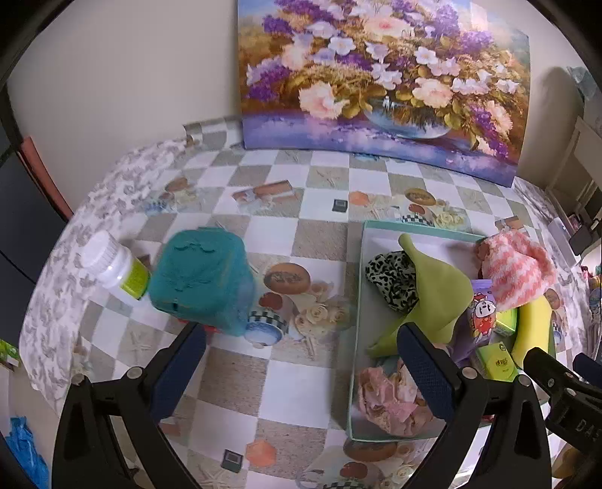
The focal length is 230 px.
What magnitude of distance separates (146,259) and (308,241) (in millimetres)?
240

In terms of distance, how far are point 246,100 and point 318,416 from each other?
19.32 inches

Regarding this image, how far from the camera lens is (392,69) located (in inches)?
10.62

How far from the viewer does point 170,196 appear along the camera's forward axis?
36.3 centimetres

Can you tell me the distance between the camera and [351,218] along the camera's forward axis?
0.994 ft

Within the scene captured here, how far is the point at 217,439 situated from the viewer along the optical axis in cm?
16.5

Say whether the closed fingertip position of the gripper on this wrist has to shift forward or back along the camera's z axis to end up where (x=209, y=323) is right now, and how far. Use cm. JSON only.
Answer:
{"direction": "forward", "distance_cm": 4.3}

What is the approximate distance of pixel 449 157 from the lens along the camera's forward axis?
1.134 feet

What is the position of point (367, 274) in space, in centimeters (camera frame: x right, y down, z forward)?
(7.3, 1.7, 24.3)

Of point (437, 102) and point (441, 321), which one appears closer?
point (441, 321)

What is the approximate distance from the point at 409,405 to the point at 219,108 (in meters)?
0.63

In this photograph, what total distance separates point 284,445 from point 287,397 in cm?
5.1

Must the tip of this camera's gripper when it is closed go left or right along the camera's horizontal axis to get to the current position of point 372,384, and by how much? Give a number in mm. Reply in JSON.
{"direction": "right", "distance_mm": 54}

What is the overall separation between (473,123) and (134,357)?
65.4 cm

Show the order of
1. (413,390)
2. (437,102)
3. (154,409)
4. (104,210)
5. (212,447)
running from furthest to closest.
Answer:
(104,210) → (437,102) → (212,447) → (413,390) → (154,409)

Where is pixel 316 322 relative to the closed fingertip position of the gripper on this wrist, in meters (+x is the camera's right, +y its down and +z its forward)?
(0.018, 0.031, 0.101)

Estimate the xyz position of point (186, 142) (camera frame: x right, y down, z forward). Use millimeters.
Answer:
(-278, -284, 465)

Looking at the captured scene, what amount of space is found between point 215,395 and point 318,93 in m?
0.46

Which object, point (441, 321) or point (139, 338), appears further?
point (139, 338)

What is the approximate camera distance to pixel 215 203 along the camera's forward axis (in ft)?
1.11

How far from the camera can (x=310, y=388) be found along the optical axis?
195 mm

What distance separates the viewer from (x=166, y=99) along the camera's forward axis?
16.70 inches

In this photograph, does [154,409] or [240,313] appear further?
[240,313]

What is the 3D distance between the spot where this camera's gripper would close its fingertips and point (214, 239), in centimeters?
10.5

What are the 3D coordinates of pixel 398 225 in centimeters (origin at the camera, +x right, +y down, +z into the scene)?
(11.8, -3.9, 25.8)

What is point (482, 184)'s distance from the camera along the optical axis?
336 mm

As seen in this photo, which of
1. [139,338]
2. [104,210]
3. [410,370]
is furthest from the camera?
[104,210]
